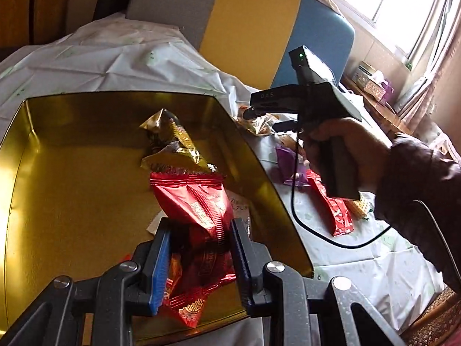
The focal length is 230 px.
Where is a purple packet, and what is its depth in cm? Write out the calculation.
Location: (286, 158)
Edge pixels: (286, 147), (298, 187)
Size in pixels = sqrt((298 - 286)^2 + (187 - 147)^2) = 42 px
Actual size ≈ 6.0 cm
Depth = focal length * actual size / size in pixels = 230 * 6.0 / 42 = 32.9 cm
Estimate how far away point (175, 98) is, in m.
0.303
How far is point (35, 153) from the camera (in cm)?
22.7
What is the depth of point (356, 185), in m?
0.201
